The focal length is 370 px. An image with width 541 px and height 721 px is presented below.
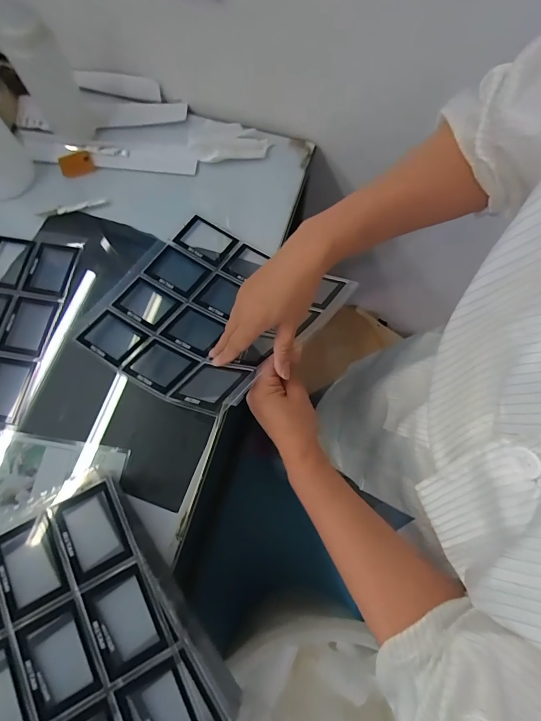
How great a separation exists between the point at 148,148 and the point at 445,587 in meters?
0.719

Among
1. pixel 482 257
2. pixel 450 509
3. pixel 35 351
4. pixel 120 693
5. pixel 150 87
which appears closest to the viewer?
pixel 450 509

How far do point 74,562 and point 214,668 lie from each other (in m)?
0.183

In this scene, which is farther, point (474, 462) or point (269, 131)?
point (269, 131)

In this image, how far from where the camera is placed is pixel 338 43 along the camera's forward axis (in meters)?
0.448

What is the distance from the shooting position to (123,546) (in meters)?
0.391

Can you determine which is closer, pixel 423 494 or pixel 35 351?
pixel 423 494

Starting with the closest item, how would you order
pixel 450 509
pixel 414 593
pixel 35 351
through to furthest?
pixel 450 509 < pixel 414 593 < pixel 35 351

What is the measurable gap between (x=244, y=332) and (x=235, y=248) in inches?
9.57

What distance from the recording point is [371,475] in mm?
465

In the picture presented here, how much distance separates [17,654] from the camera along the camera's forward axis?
1.170 ft

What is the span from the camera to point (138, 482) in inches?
18.35

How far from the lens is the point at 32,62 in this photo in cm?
49.8

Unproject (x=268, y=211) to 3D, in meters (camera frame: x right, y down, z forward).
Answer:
(-0.004, -0.271, 0.666)

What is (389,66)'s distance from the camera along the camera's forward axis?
0.466 meters

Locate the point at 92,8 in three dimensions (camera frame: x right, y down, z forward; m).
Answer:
(-0.261, -0.516, 0.537)

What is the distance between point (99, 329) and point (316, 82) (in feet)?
1.526

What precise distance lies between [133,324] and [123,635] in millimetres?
359

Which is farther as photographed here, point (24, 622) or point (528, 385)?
point (24, 622)

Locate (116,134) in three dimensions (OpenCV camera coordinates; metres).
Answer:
(-0.264, -0.386, 0.626)

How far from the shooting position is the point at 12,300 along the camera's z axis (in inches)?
20.90

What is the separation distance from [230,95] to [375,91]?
236mm

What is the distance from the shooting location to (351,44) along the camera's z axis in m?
0.445
